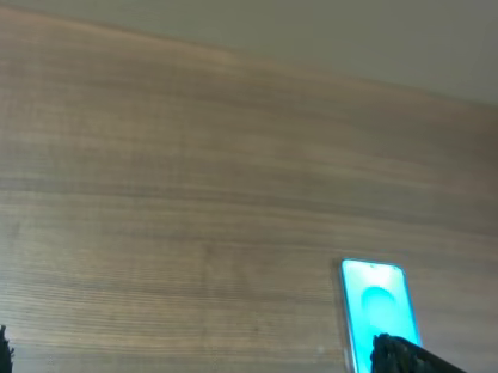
What distance along the pointing axis separates the jaws from the phone? Answer in a sentence.
Answer:
That'd be 23.1 cm.
Tell me whether the phone is left or right of the end effector. Tell me briefly.
Answer:
Right.
